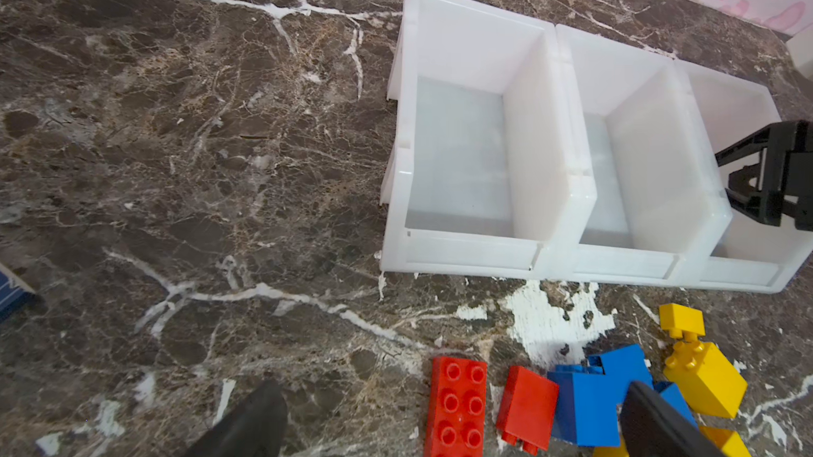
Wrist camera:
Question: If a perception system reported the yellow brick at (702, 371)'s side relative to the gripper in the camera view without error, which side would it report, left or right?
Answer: Right

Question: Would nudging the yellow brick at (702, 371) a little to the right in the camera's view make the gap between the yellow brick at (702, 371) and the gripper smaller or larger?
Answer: Larger

